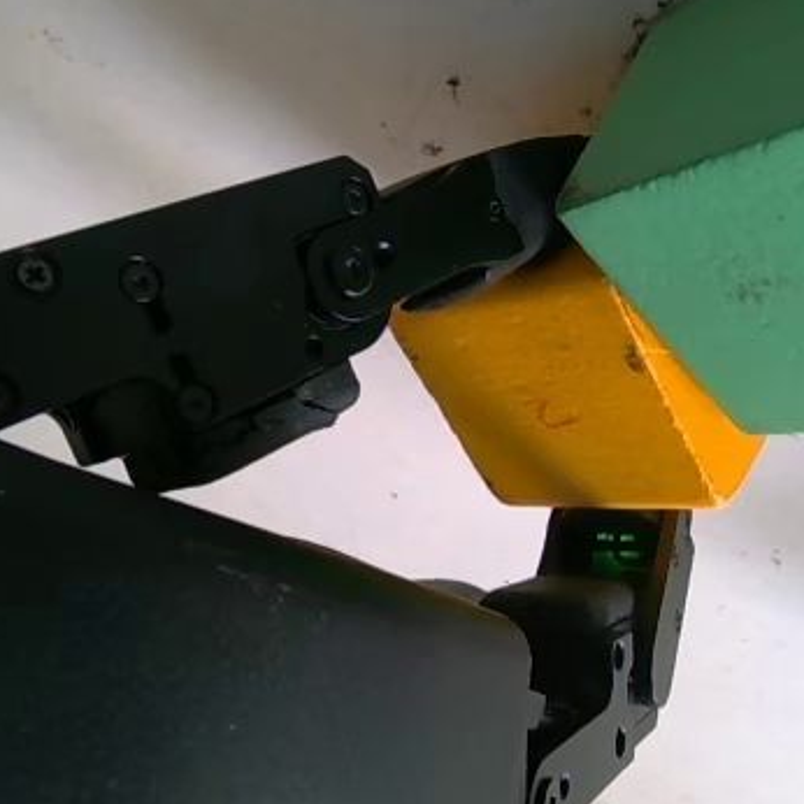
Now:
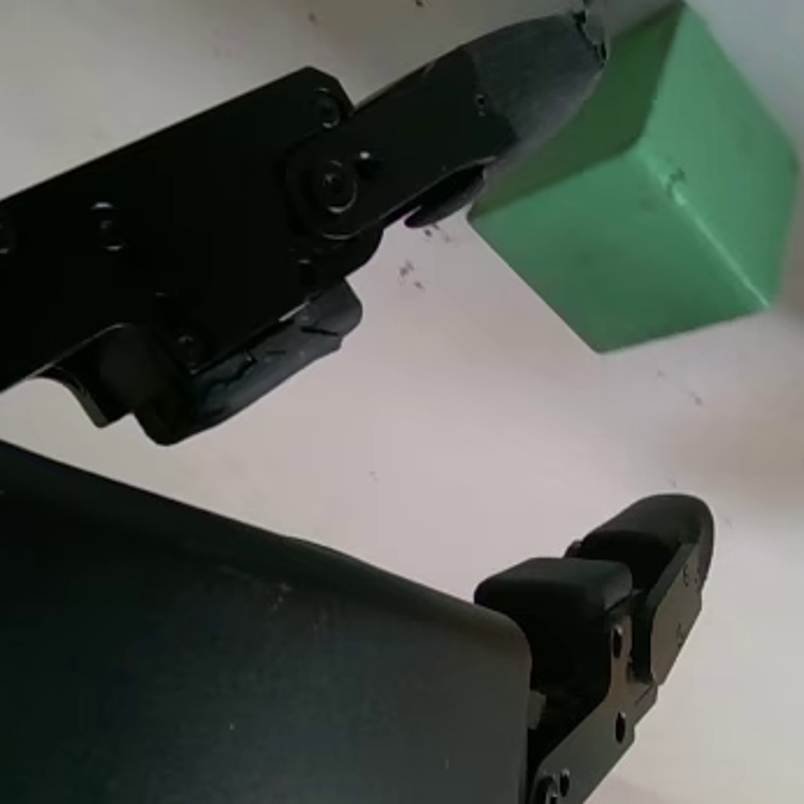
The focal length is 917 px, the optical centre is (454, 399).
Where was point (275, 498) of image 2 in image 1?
[284, 509]
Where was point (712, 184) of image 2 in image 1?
out of view
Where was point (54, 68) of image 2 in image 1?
out of view
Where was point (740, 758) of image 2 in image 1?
out of view
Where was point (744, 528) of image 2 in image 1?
out of view
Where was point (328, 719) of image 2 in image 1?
on the gripper
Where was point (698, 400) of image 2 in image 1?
out of view
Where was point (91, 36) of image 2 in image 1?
out of view
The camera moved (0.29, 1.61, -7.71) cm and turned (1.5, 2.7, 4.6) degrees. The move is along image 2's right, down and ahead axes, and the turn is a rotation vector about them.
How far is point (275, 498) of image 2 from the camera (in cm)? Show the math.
Match in image 1: (284, 509)
Lens distortion: small
Corrected for the turn = (284, 509) rotated by (-1.5, -2.7, -4.6) degrees = (249, 550)
Disparity in y = 550 - 498 = 52 px
Pixels from centre = 550 - 399 = 151 px
Depth = (focal length * move down - pixels from centre * move ahead) / disparity = (917 * 1.61 - 151 * (-7.71)) / 52 = (1476.37 - (-1164.21)) / 52 = 2640.58 / 52 = 50.8 cm
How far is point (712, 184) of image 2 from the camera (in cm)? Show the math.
Match in image 1: out of view, so can't triangulate
Estimated depth: about 17.5 cm
